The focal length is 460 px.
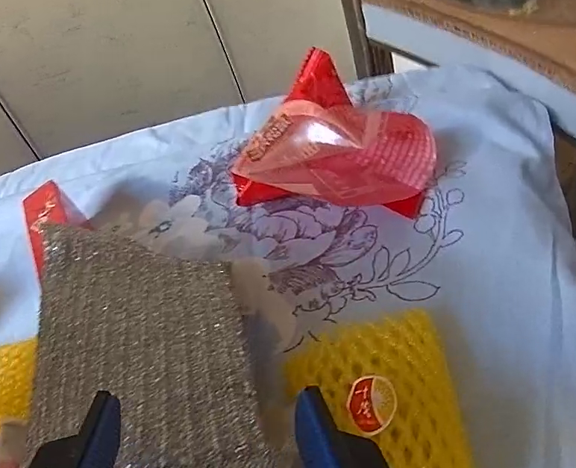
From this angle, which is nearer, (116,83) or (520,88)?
(520,88)

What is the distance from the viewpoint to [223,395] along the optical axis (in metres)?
0.135

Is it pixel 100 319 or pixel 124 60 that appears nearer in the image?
pixel 100 319

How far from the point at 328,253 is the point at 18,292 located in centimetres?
18.6

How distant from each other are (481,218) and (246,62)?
2.436 ft

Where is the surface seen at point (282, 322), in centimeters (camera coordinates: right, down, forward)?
(-0.2, 3.7, 19.3)

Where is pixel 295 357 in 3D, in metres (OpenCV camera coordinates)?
(0.003, 0.046, 0.167)

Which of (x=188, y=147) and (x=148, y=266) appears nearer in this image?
(x=148, y=266)

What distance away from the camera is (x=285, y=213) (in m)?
0.236

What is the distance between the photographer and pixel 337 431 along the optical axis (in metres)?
0.095

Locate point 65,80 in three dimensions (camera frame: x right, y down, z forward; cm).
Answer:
(-36.2, -27.0, 67.8)

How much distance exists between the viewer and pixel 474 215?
19.8cm

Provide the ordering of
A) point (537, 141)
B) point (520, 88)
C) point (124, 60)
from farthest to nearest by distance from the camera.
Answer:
1. point (124, 60)
2. point (520, 88)
3. point (537, 141)

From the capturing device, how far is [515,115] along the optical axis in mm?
234

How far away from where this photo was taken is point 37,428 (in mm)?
119

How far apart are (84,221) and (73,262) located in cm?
8.2

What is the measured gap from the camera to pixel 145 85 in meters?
0.765

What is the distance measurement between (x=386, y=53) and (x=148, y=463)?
15.41 inches

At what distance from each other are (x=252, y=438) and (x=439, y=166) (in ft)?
0.534

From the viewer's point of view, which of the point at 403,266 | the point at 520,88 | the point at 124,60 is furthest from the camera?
the point at 124,60

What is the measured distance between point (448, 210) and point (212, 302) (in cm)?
11.7

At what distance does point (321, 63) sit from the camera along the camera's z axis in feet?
0.733

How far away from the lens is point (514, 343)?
15.5cm
